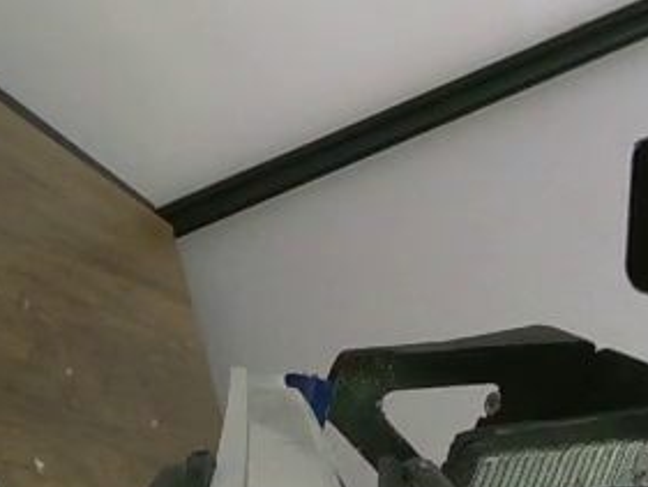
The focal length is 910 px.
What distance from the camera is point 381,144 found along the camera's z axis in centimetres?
92.8

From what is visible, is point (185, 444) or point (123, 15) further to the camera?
point (185, 444)

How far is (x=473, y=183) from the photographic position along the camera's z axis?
0.903m

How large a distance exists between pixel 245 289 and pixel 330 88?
22.5 cm

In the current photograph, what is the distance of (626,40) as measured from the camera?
897 mm

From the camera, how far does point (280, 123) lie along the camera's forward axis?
88.7 centimetres

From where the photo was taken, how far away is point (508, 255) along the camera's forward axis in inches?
34.27

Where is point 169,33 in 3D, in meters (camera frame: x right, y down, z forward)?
(-0.124, -0.168, 0.710)

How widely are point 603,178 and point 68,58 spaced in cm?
50.5

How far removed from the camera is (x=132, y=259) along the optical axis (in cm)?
77.7

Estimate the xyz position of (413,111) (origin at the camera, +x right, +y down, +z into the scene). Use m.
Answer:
(0.091, -0.135, 0.920)

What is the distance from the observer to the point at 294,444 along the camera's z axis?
95mm

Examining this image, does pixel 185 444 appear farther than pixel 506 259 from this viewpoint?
No

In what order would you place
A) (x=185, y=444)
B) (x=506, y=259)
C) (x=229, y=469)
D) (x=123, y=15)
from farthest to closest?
(x=506, y=259), (x=185, y=444), (x=123, y=15), (x=229, y=469)

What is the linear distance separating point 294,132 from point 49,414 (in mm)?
439

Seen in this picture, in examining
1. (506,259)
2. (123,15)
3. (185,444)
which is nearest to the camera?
(123,15)

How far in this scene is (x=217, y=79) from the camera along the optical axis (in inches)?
30.94

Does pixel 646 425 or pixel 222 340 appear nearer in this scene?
pixel 646 425

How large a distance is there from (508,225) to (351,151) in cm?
17.5

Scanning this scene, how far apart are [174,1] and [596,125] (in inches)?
17.33

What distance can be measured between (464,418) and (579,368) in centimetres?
55.3

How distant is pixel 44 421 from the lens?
54.2 centimetres

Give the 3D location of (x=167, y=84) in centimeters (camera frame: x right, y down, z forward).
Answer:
(-13.5, -13.7, 76.9)
